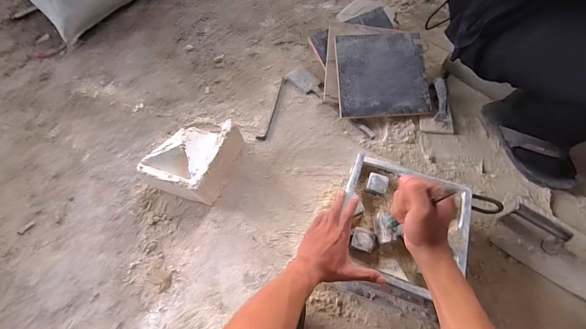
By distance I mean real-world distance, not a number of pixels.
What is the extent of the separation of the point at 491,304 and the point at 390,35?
705 millimetres

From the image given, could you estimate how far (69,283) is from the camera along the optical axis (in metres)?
0.61

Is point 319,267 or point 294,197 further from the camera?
point 294,197

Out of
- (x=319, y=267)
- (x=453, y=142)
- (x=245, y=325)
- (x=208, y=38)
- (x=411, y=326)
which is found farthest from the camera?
(x=208, y=38)

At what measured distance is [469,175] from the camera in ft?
2.26

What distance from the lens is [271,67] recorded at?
2.891 ft

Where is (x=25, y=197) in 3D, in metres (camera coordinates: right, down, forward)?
(-0.692, 0.084, 0.715)

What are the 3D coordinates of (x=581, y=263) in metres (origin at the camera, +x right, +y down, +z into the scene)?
(0.604, 0.208, 0.579)

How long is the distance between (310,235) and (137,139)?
0.59 metres

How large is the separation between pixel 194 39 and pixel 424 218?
95.9cm

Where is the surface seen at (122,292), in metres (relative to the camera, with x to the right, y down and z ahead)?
(-0.367, 0.276, 0.594)

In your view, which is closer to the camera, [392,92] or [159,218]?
[159,218]

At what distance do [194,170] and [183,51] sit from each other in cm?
53.6

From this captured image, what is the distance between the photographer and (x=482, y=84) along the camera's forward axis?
778 mm

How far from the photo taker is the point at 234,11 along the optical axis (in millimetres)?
1028

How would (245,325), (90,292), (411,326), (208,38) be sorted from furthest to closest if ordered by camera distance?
(208,38) > (90,292) > (411,326) > (245,325)

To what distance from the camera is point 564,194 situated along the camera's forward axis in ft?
2.14

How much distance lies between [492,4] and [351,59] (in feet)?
1.06

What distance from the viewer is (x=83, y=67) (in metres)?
0.95

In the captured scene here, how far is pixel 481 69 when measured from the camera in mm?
630

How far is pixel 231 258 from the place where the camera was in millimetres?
612

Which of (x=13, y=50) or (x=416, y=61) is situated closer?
(x=416, y=61)

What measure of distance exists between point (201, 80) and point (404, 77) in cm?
61.8
